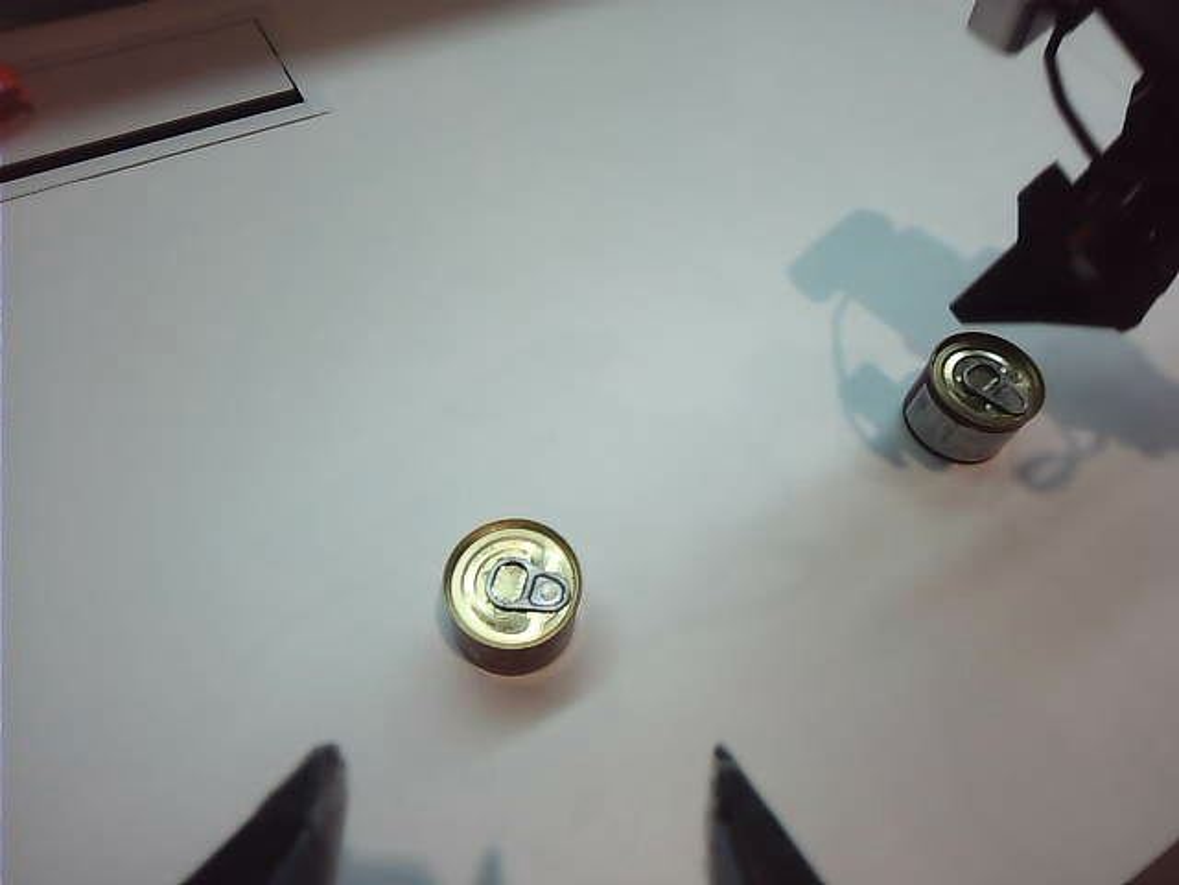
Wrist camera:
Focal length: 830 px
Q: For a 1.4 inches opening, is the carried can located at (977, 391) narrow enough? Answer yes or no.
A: no
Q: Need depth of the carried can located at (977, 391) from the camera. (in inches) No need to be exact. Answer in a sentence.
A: In this image, the depth of the carried can located at (977, 391) is roughly 16 inches.
